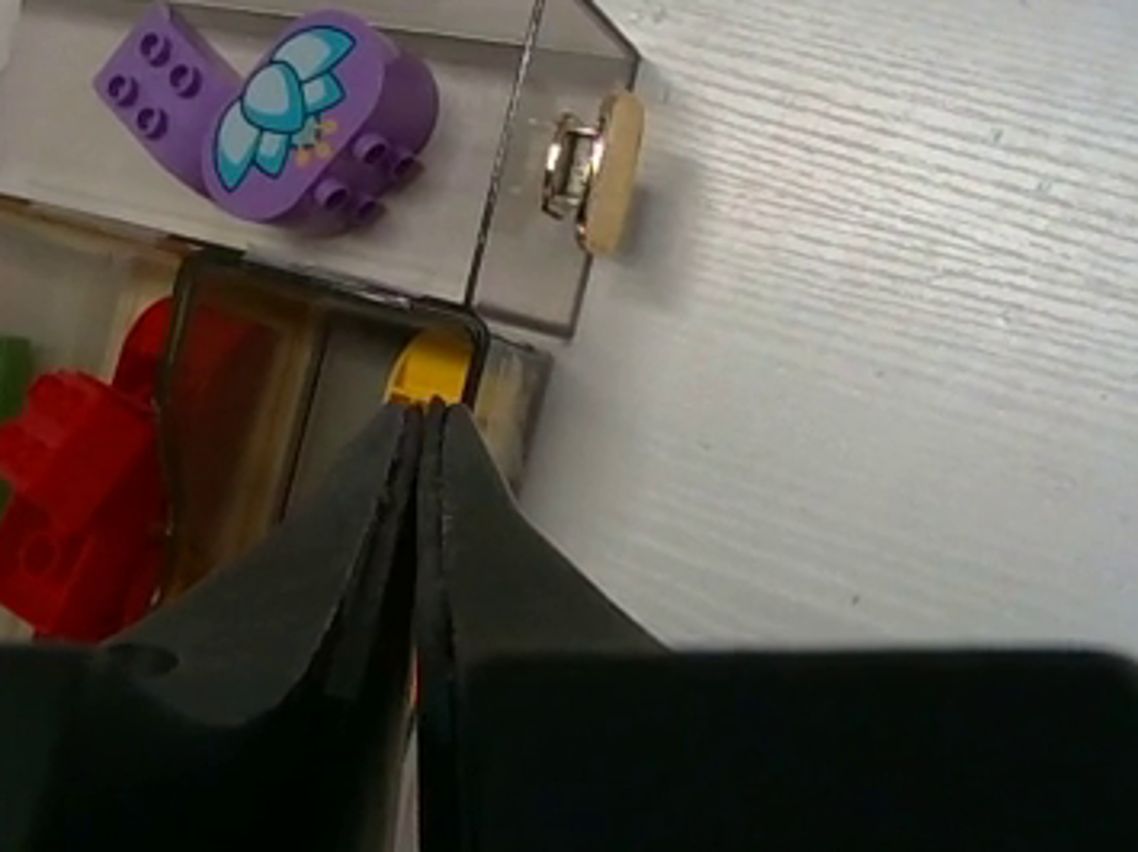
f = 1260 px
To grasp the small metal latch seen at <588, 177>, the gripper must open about 0.9 inches.
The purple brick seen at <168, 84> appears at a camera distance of 14.4 inches.
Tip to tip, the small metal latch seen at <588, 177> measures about 1.2 inches.
